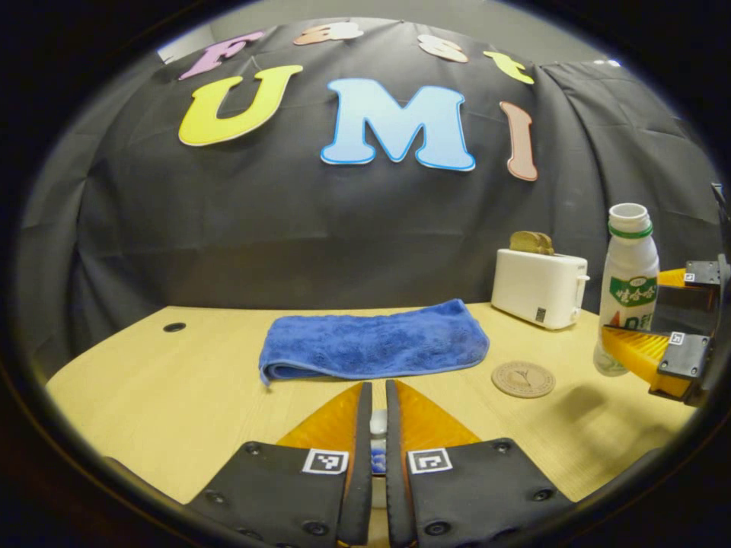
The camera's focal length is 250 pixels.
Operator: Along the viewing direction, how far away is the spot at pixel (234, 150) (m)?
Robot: 0.492 m
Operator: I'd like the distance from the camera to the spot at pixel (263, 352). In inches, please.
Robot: 12.6 in
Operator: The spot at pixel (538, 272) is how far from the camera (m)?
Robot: 0.418 m
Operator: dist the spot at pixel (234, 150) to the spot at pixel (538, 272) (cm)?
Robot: 80.8 cm
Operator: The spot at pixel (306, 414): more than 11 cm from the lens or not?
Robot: yes
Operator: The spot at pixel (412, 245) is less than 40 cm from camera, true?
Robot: no
